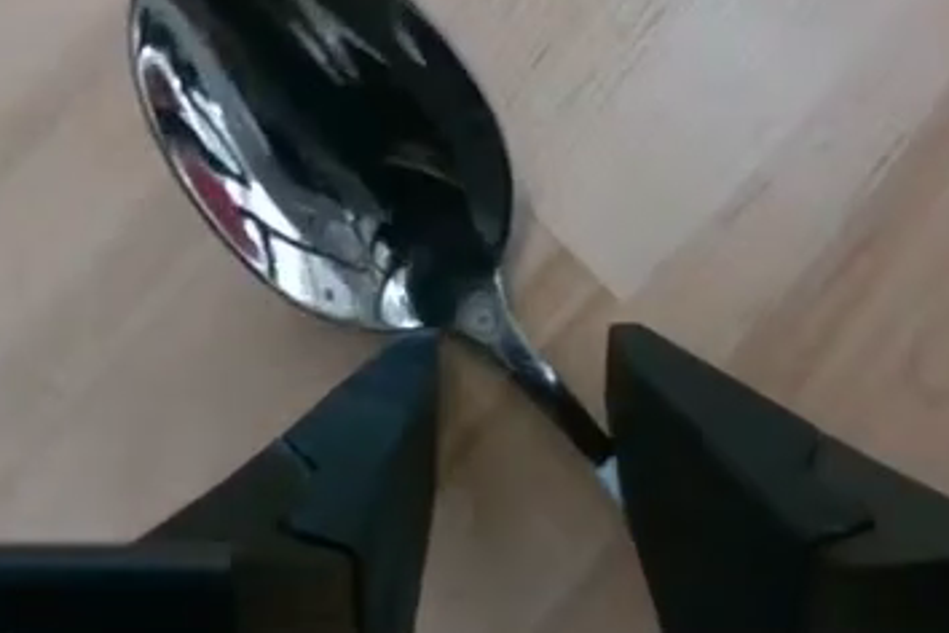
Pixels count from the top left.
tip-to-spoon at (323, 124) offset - 2.4cm left, 3.3cm up and 0.6cm back
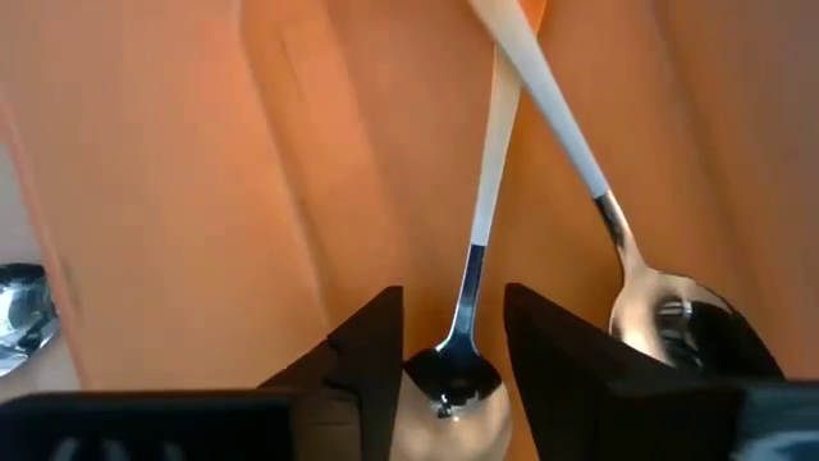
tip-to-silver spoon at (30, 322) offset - 13.5cm left, 1.8cm down and 1.7cm forward
